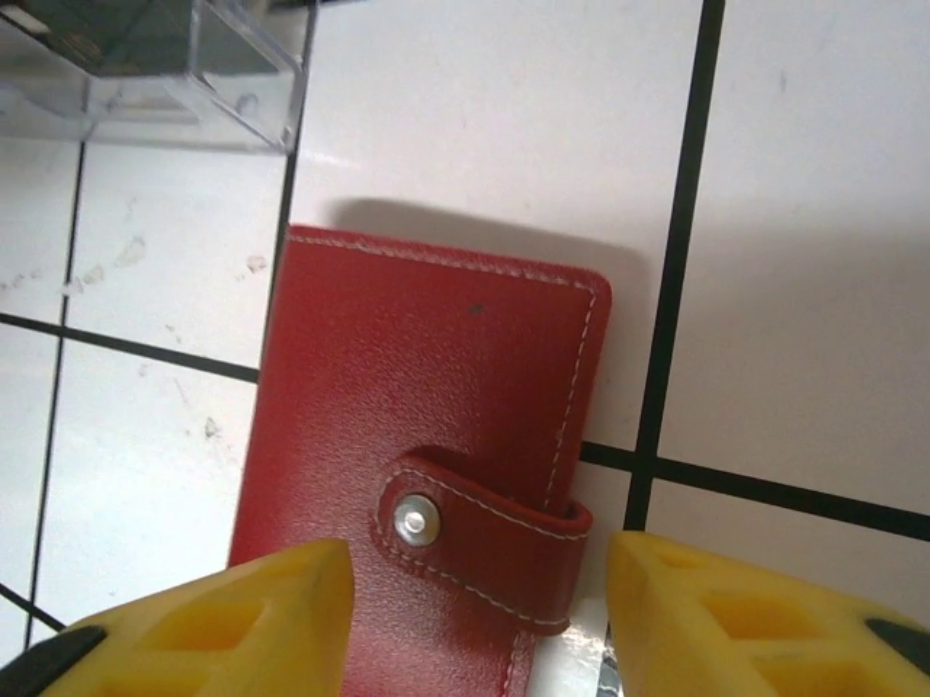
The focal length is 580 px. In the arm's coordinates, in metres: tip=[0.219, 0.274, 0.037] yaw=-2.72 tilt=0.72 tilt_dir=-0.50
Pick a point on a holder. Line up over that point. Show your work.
Holder: pixel (422, 436)
Spot straight below the gripper: (499, 554)
Gap right in the picture ≈ -0.016 m
Gap up in the picture ≈ 0.020 m
Picture right, in the arm's axes = (cos(yaw), sin(yaw)) = (cos(-2.72), sin(-2.72)) = (-0.912, -0.409)
Picture up, in the arm's axes = (-sin(yaw), cos(yaw)) = (0.409, -0.912)
Move = gap right * picture right + gap up * picture up = -0.016 * (-0.912, -0.409) + 0.020 * (0.409, -0.912) = (0.023, -0.012) m
Goal = tip + move = (0.219, 0.274) + (0.023, -0.012) = (0.242, 0.262) m
Length of the move = sqrt(0.023^2 + (-0.012)^2) = 0.026 m
Lined up before moving (within 0.02 m)? 0.026 >= 0.02, so no
